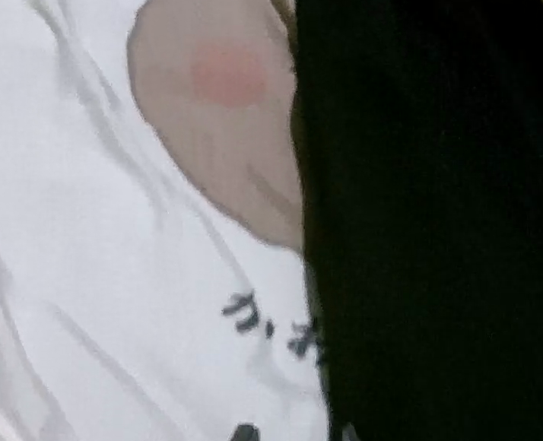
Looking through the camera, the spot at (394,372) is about 7.9 inches away.
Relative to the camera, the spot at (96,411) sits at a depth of 6.7 inches.
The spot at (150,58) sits 9.6 inches from the camera.
